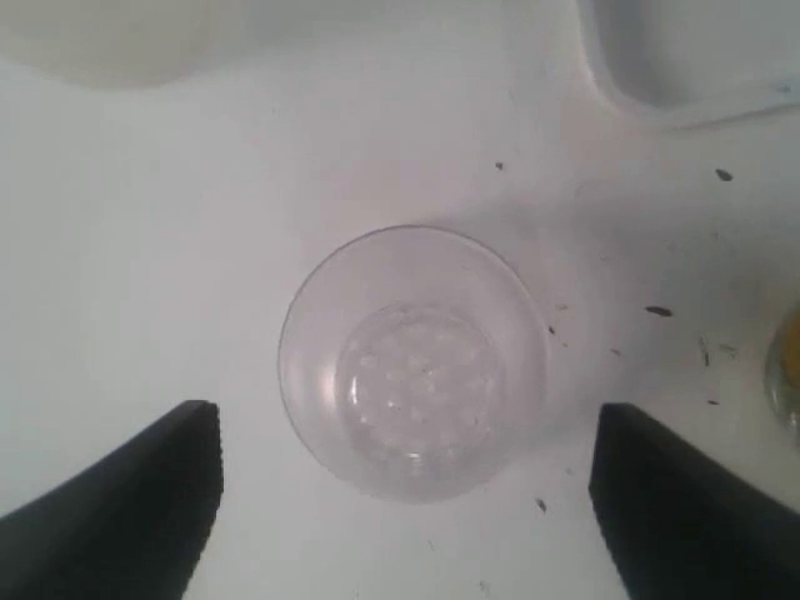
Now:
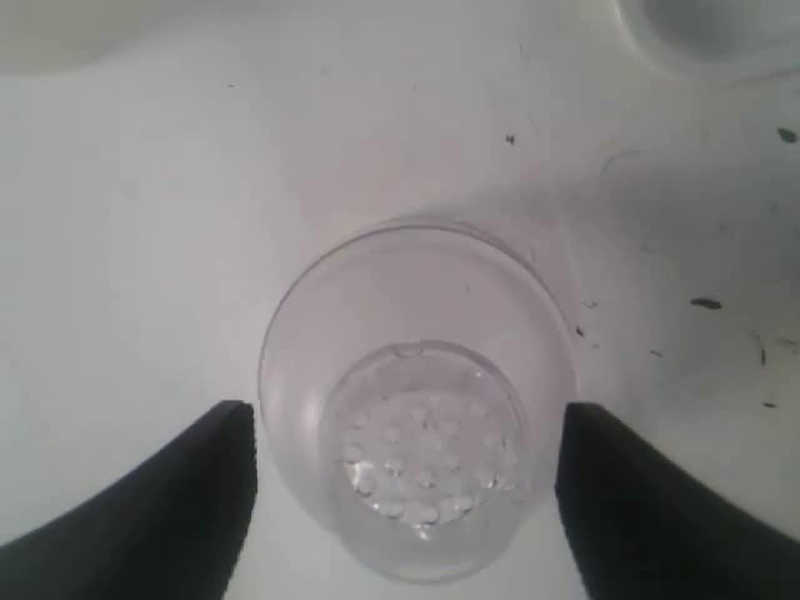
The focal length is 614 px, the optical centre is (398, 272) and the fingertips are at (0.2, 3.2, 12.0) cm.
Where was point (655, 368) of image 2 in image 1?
[614, 365]
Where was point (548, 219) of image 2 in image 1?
[528, 232]
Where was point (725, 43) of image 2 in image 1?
[673, 95]
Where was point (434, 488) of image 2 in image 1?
[426, 424]
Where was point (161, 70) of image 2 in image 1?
[212, 97]
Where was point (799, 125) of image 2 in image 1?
[734, 167]
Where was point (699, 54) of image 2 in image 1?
[653, 104]
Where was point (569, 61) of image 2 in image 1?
[548, 107]
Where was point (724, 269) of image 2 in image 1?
[673, 282]
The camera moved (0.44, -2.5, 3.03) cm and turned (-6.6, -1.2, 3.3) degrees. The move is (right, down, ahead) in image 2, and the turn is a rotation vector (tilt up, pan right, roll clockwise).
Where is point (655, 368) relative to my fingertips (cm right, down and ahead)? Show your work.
Same point in image 1: (614, 365)
Lens distortion: small
Corrected for the turn = (614, 365) rotated by (6.6, 1.2, -3.3) degrees = (629, 281)
Disparity in y = 281 - 368 = -87 px
Pixels from centre = 281 - 272 = 9 px
Depth = (focal length · move down - pixels from centre · move ahead) / disparity = (614 · (-2.5) - 9 · 3.03) / (-87) = (-1535 - 27.27) / (-87) = -1562.27 / (-87) = 18.0 cm
Right of the camera = (x - centre x) · depth / focal length = (655 - 398) · 18.0 / 614 = 7.5 cm
Down from the camera = (y - centre y) · depth / focal length = (368 - 272) · 18.0 / 614 = 2.8 cm
From the fingertips = (right, down, depth) - fingertips = (7.5, 2.8, 18.0) - (0.2, 3.2, 12.0) = (7.3, -0.4, 6.0) cm
If I closed now, would that point be between the fingertips? no
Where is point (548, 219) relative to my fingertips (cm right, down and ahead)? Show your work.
Same point in image 1: (528, 232)
Lens distortion: small
Corrected for the turn = (528, 232) rotated by (6.6, 1.2, -3.3) degrees = (539, 152)
Disparity in y = 152 - 219 = -67 px
Pixels from centre = 152 - 272 = -120 px
Depth = (focal length · move down - pixels from centre · move ahead) / disparity = (614 · (-2.5) - (-120) · 3.03) / (-67) = (-1535 - (-363.6)) / (-67) = -1171.4 / (-67) = 17.5 cm
Right of the camera = (x - centre x) · depth / focal length = (548 - 398) · 17.5 / 614 = 4.3 cm
Down from the camera = (y - centre y) · depth / focal length = (219 - 272) · 17.5 / 614 = -1.5 cm
From the fingertips = (right, down, depth) - fingertips = (4.3, -1.5, 17.5) - (0.2, 3.2, 12.0) = (4.1, -4.7, 5.5) cm
If I closed now, would that point be between the fingertips? no
